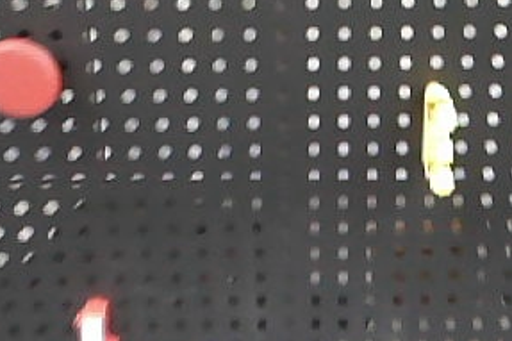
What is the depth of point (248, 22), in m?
0.439
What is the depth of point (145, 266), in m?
0.499
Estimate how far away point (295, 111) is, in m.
0.462
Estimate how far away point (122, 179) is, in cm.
47.4
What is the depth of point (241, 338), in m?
0.523
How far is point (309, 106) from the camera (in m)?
0.461
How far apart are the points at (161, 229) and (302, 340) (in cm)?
10.8
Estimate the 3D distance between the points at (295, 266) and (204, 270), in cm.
5.2
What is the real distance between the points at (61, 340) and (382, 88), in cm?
24.2
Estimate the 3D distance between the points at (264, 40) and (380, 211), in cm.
11.5
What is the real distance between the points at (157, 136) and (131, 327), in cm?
12.3
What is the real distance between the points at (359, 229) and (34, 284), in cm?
18.9
